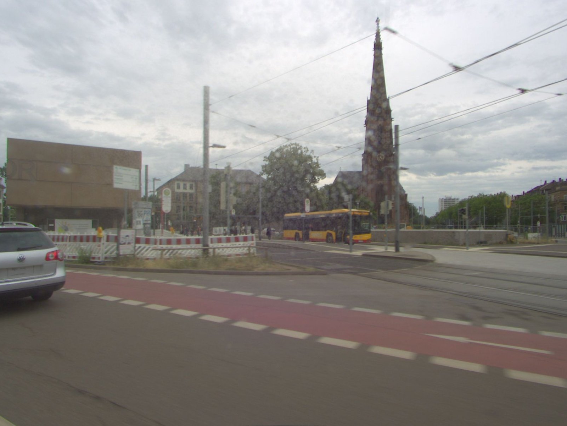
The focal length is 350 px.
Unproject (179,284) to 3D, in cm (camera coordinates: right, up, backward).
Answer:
(-256, -169, -853)

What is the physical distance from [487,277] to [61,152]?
95.4ft

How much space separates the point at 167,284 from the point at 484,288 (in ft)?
26.0

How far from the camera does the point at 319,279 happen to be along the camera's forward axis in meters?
9.81

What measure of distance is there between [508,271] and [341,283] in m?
7.44

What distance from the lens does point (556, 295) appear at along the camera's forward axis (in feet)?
26.2

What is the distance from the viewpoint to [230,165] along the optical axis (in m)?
18.1

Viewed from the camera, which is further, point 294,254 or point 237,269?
point 294,254

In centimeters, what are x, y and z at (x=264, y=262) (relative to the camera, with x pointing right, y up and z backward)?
(-72, -181, -1318)

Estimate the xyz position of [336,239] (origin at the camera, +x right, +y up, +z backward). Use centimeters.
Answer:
(450, -221, -2973)

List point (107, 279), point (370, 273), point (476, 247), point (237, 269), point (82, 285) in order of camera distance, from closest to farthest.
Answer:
point (82, 285) → point (107, 279) → point (237, 269) → point (370, 273) → point (476, 247)

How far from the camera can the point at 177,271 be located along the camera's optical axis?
1067 centimetres

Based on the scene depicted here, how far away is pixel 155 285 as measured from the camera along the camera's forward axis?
8283 mm

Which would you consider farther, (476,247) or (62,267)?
(476,247)

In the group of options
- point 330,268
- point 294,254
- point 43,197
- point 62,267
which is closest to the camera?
point 62,267

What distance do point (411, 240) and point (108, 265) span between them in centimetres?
3003

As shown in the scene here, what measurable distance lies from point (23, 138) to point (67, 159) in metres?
3.02

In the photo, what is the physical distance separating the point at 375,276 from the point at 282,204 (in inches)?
2620

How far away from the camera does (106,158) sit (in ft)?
92.6

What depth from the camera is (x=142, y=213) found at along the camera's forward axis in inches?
810

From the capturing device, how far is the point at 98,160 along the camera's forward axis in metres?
28.0

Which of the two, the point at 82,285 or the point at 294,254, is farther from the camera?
the point at 294,254

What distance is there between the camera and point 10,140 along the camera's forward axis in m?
25.3
